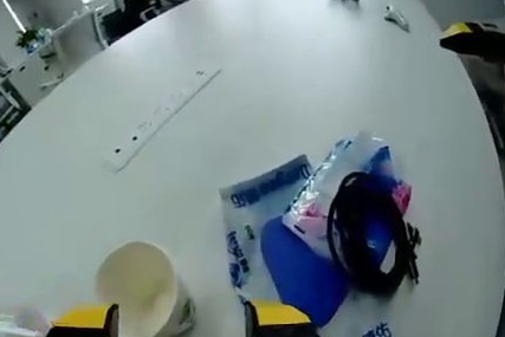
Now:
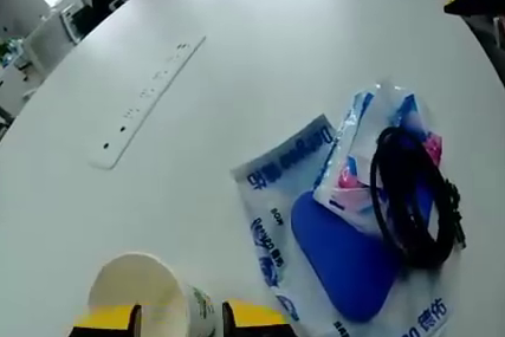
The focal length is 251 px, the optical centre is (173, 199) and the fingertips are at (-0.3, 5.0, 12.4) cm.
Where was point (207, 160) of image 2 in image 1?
[201, 177]
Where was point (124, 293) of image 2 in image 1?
[125, 279]
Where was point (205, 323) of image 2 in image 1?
[184, 315]
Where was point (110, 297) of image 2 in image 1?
[114, 280]
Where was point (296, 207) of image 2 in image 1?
[266, 227]
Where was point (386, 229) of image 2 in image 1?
[336, 256]
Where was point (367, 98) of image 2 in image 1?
[347, 145]
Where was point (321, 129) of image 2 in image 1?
[300, 166]
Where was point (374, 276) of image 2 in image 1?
[325, 293]
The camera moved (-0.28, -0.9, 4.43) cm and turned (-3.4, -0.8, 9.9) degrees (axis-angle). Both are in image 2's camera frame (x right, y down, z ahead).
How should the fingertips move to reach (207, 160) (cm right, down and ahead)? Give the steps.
Match in image 1: (201, 177)
Lens distortion: small
Without the rotation = (201, 177) rotated by (3.4, 0.8, -9.9) degrees = (199, 157)
Disparity in x = 199 − 207 = -8 px, too small to triangulate
Estimated depth ≈ 25.5 cm
Right of the camera ≈ 3.6 cm
Down from the camera ≈ -4.0 cm
From the fingertips = (right, down, depth) − fingertips = (3.6, -4.0, 25.5) − (-0.3, 5.0, 12.4) = (3.9, -9.0, 13.1) cm
Between the fingers? no
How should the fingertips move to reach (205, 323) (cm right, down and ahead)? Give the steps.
Match in image 1: (184, 315)
Lens distortion: too large to triangulate
Estimated depth ≈ 14.6 cm
Right of the camera ≈ 2.1 cm
Down from the camera ≈ 8.0 cm
From the fingertips = (right, down, depth) − fingertips = (2.1, 8.0, 14.6) − (-0.3, 5.0, 12.4) = (2.4, 3.0, 2.2) cm
Between the fingers? no
